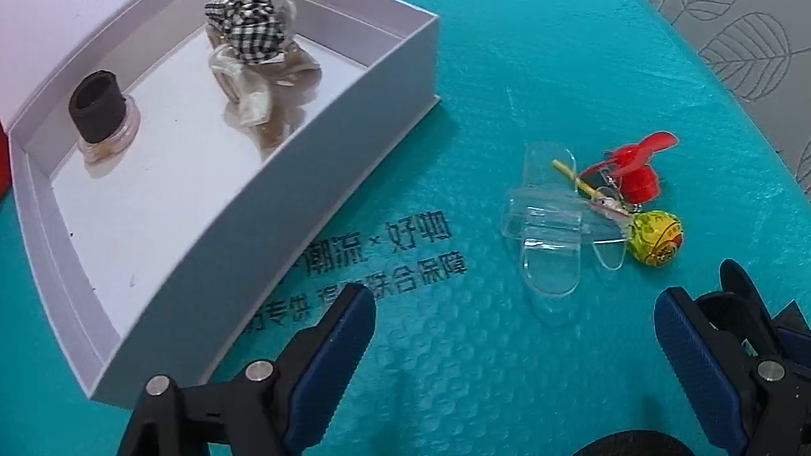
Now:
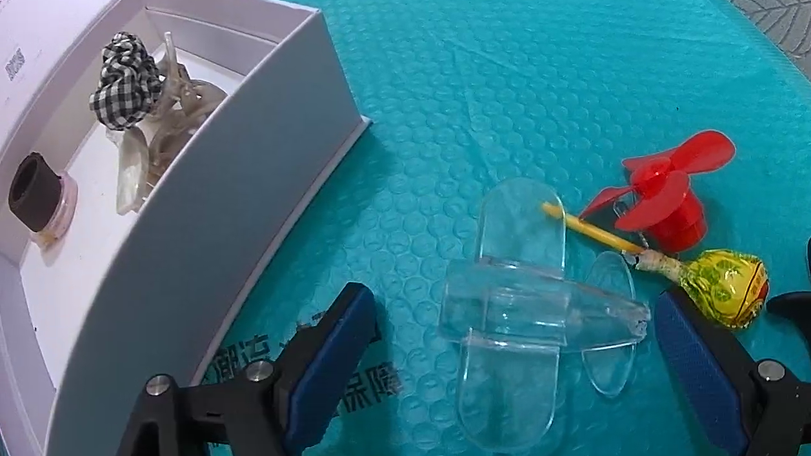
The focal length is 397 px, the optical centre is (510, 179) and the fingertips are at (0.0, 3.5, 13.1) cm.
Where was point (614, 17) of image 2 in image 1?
[611, 53]
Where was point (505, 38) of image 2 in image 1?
[534, 56]
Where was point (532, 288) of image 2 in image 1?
[557, 208]
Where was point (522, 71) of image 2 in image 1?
[546, 81]
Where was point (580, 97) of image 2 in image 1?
[585, 103]
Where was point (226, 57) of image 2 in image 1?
[314, 28]
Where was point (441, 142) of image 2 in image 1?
[491, 119]
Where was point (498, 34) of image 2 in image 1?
[529, 53]
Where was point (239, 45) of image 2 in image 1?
[332, 22]
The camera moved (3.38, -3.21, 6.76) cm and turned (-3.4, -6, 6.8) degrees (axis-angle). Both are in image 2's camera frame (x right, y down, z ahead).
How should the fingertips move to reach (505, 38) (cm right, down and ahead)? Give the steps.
Match in image 1: (534, 56)
Lens distortion: small
Without the rotation = (534, 56) rotated by (3.4, 6, -6.8) degrees = (560, 24)
Disparity in x = 560 - 505 = 55 px
Pixels from centre = 560 - 510 = 50 px
Depth = (focal length · move right - pixels from centre · move ahead) / disparity = (397 · 3.38 - 50 · 6.76) / 55 = (1341.86 - 338) / 55 = 1003.86 / 55 = 18.3 cm
Right of the camera ≈ -0.3 cm
Down from the camera ≈ -6.8 cm
Offset = (right, down, depth) - fingertips = (-0.3, -6.8, 18.3) - (0.0, 3.5, 13.1) = (-0.3, -10.3, 5.2) cm
Is that point where the fingertips would close? no
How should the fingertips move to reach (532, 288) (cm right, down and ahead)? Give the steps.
Match in image 1: (557, 208)
Lens distortion: small
Without the rotation = (557, 208) rotated by (3.4, 6, -6.8) degrees = (601, 176)
Disparity in y = 176 - 288 = -112 px
Pixels from centre = 176 - 179 = -3 px
Depth = (focal length · move down - pixels from centre · move ahead) / disparity = (397 · (-3.21) - (-3) · 6.76) / (-112) = (-1274.37 - (-20.28)) / (-112) = -1254.09 / (-112) = 11.2 cm
Right of the camera = (x - centre x) · depth / focal length = (532 - 510) · 11.2 / 397 = 0.6 cm
Down from the camera = (y - centre y) · depth / focal length = (288 - 179) · 11.2 / 397 = 3.1 cm
Offset = (right, down, depth) - fingertips = (0.6, 3.1, 11.2) - (0.0, 3.5, 13.1) = (0.6, -0.4, -1.9) cm
Is that point where the fingertips would close? yes
